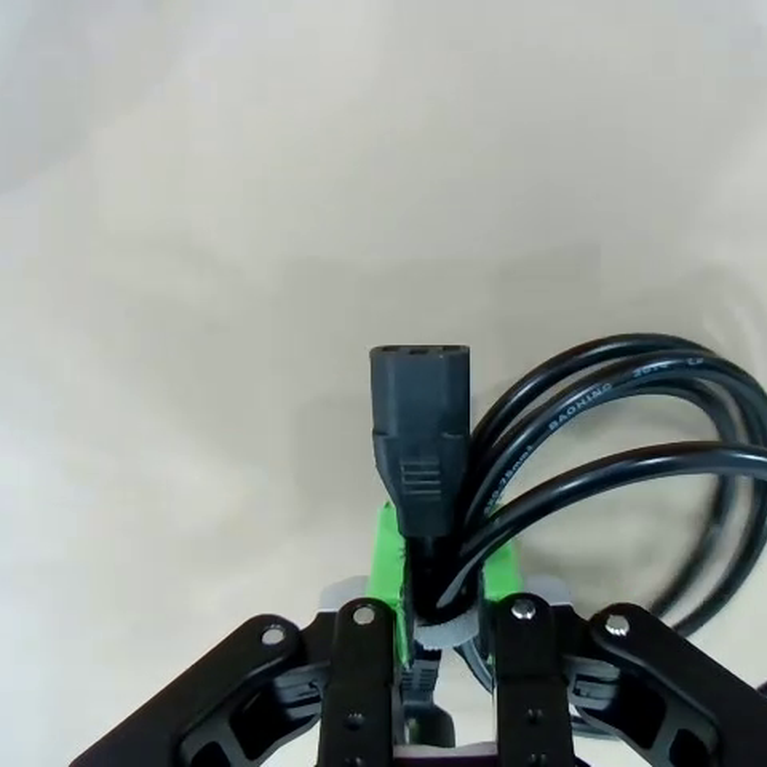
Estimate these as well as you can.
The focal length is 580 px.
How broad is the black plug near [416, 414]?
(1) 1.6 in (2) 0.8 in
(2)
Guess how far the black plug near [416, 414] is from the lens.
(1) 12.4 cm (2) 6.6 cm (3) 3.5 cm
(1)
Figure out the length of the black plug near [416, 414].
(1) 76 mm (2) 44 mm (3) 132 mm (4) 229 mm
(2)
